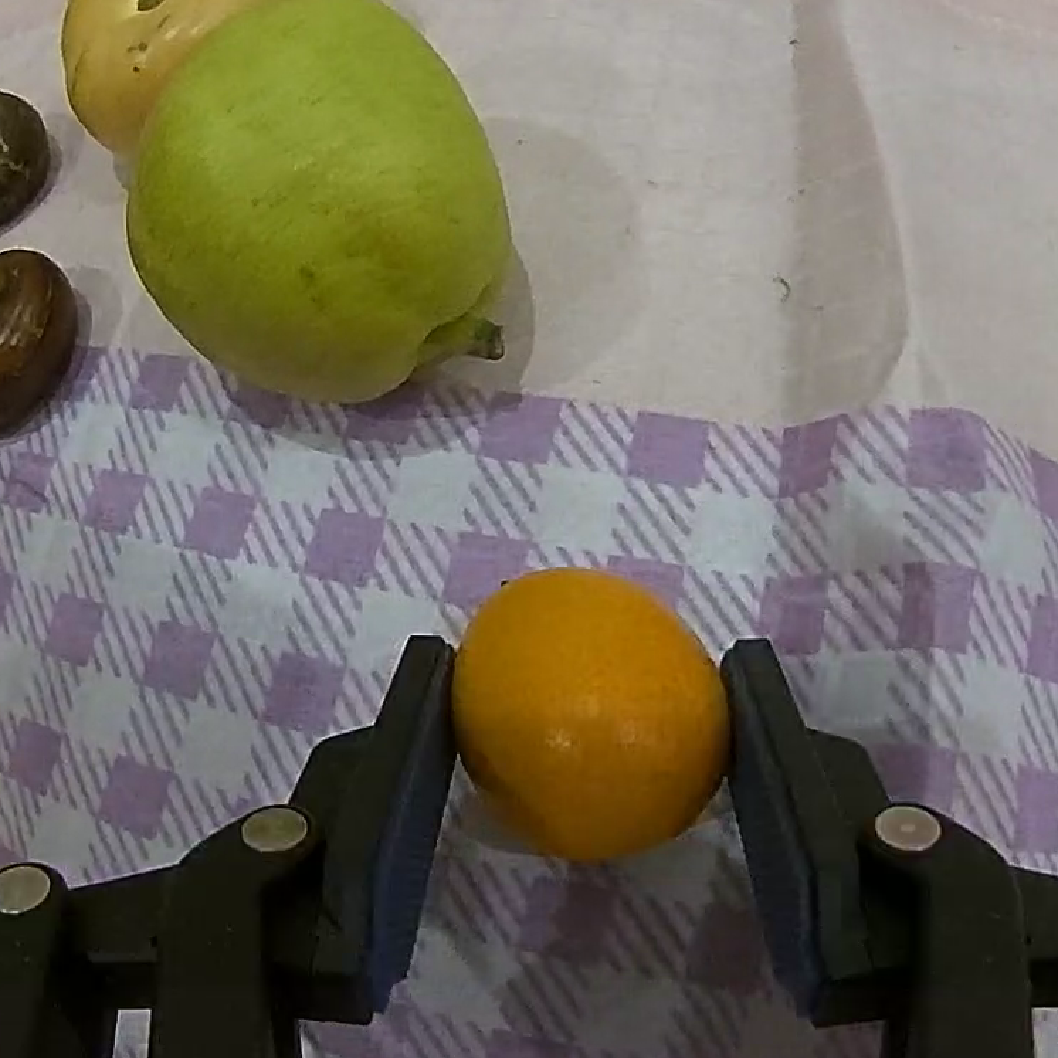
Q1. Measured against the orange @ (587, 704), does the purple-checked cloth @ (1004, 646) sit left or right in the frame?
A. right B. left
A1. A.

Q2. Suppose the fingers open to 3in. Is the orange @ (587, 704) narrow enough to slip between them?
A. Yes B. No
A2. A.

